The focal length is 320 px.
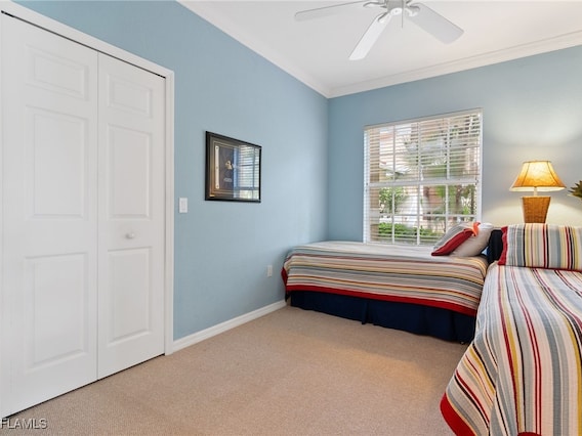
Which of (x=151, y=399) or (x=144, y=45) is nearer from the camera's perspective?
(x=151, y=399)

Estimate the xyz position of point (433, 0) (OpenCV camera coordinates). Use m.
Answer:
(1.05, -1.59, 2.29)

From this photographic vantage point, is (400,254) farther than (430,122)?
No

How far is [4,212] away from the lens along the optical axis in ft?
5.09

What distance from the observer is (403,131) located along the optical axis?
365cm

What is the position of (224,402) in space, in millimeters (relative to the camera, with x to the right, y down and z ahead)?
(-339, 955, 1662)

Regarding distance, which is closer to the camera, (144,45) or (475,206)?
(144,45)

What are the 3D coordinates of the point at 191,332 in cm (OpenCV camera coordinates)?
(-74, 86, 242)

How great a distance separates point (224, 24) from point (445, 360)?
3.03 m

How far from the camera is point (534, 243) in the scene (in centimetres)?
221

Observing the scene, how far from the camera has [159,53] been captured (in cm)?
219

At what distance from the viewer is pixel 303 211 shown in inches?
146

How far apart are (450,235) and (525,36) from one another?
1901 mm

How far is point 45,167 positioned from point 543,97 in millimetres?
3888

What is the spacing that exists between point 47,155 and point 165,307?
3.81 feet

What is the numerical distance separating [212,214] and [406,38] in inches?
90.5

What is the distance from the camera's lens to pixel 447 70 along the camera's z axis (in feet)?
10.8

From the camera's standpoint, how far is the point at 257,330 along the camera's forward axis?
2698mm

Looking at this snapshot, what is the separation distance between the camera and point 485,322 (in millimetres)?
1134

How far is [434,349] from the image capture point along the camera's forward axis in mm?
2287

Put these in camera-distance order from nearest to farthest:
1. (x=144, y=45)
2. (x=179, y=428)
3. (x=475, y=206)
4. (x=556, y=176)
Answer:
(x=179, y=428), (x=144, y=45), (x=556, y=176), (x=475, y=206)

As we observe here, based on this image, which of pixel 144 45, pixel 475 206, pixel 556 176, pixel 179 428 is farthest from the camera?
pixel 475 206

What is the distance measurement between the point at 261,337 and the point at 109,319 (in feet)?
3.57
